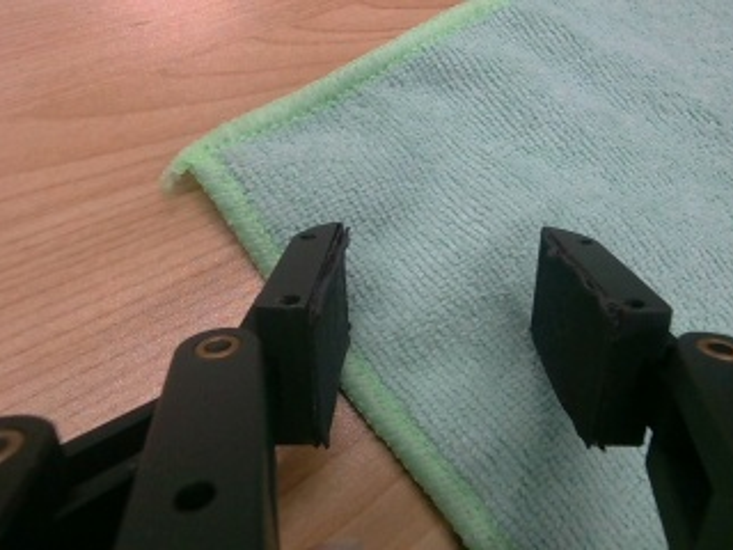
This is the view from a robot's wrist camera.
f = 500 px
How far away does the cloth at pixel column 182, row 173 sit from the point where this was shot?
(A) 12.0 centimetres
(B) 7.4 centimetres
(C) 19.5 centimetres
(A)
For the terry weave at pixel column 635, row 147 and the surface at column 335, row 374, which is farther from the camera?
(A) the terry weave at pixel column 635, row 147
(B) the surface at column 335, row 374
(A)
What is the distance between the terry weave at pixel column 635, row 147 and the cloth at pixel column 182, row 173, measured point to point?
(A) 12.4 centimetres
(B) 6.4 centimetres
(A)
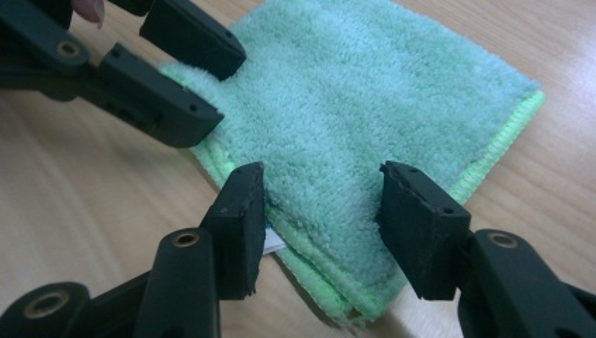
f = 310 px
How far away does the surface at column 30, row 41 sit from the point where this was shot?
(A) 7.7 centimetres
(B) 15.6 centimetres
(A)
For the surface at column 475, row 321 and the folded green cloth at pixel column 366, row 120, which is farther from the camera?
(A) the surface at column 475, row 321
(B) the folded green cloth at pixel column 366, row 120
(B)
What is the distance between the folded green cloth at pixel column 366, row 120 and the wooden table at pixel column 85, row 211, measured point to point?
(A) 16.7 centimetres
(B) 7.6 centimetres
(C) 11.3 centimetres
(C)
